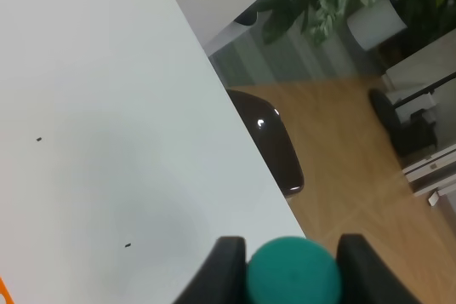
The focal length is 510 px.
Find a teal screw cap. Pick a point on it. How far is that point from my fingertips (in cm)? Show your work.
Where the fingertips would meet: at (291, 273), depth ≈ 12.4 cm
Teal screw cap: at (293, 292), depth ≈ 10.7 cm
Ahead = object depth − fingertip depth = 10.7 − 12.4 = -1.7 cm
Right of the fingertips ≈ 0.0 cm
Down from the fingertips ≈ 0.0 cm
Straight-line distance = √(ahead² + right² + down²) = √((-1.7)² + 0.0² + 0.0²) = 1.7 cm
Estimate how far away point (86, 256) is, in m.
0.410
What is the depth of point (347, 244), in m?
0.113
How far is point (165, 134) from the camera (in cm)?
55.3
